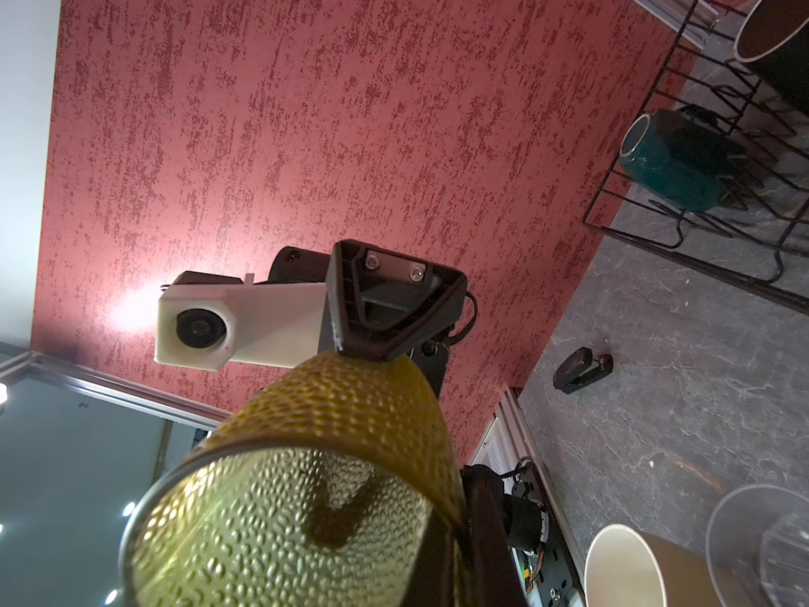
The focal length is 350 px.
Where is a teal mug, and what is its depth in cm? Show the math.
Position in the image: (675, 156)
Opposite edges: (628, 131), (729, 189)
Span in pixels = sqrt((729 - 628)^2 + (189 - 131)^2) = 116 px
Actual span ≈ 12.6 cm
Depth = focal length * actual span / span in pixels = 350 * 12.6 / 116 = 38.0 cm
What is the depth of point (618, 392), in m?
0.491
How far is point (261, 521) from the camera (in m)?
0.100
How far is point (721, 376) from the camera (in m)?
0.364
